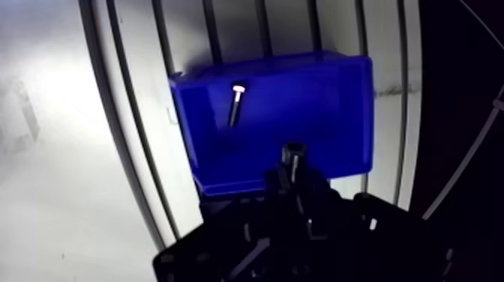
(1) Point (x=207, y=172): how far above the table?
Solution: About 4.2 centimetres.
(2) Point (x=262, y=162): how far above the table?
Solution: About 3.7 centimetres.
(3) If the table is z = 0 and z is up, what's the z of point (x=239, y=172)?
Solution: About 4.8 centimetres.
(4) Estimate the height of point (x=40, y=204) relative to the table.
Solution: About 0.0 centimetres.
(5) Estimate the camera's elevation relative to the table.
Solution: About 27.9 centimetres.
